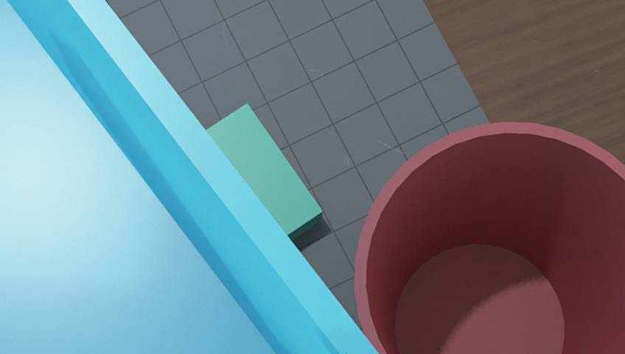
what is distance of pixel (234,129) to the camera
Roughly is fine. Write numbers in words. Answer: Five hundred twelve millimetres
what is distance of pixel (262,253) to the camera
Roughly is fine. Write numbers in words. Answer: Three hundred forty-four millimetres
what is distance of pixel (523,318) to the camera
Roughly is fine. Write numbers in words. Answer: Five hundred nine millimetres
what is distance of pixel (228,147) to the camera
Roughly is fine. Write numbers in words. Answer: Five hundred ten millimetres
